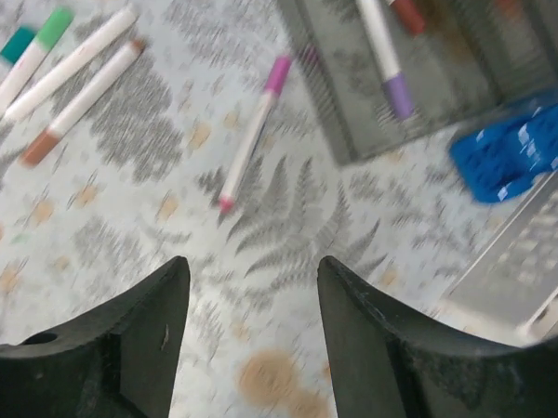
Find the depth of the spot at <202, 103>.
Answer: 12.0 in
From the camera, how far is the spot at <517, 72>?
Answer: 9.6 in
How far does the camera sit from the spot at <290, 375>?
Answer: 12.2 in
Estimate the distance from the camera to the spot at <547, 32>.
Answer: 8.4 in
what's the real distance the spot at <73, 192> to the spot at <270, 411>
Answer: 8.9 in
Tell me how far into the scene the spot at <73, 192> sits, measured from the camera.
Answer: 11.5 in
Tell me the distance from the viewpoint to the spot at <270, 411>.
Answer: 12.1 in
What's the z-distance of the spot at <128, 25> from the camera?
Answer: 11.6 in
